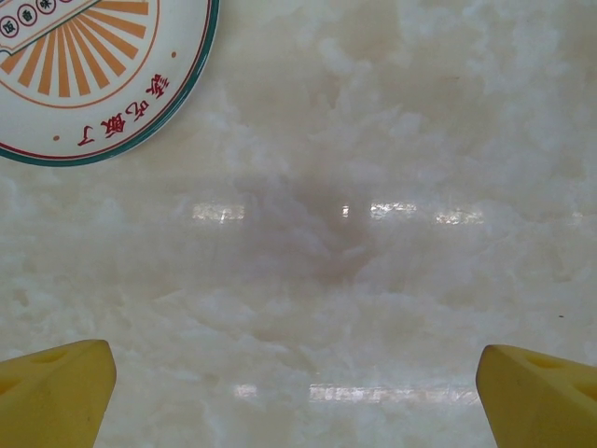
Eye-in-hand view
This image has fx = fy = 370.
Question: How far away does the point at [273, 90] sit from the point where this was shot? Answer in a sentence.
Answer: Relative to the camera, the point at [273, 90] sits at a depth of 22.8 centimetres.

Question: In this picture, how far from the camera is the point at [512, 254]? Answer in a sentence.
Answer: The point at [512, 254] appears at a camera distance of 23.7 centimetres.

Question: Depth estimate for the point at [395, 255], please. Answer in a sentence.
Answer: Relative to the camera, the point at [395, 255] sits at a depth of 24.1 centimetres.

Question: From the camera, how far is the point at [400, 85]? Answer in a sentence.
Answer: From the lens, the point at [400, 85] is about 22.4 centimetres away.

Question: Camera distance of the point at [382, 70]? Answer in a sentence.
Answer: The distance between the camera and the point at [382, 70] comes out to 22.3 centimetres.

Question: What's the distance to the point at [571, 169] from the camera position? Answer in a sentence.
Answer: The point at [571, 169] is at a depth of 22.7 centimetres.

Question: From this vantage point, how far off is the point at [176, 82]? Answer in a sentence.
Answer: From where the picture was taken, the point at [176, 82] is about 21.4 centimetres away.

